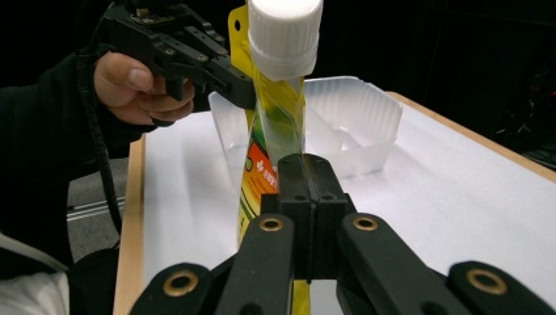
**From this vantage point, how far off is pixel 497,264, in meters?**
0.272 m

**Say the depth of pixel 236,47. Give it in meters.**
0.203 m

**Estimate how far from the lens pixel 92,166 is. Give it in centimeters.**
33.6 cm

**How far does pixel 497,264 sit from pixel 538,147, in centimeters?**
192.6 cm

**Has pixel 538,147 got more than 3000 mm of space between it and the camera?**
nope

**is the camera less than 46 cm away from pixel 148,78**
yep

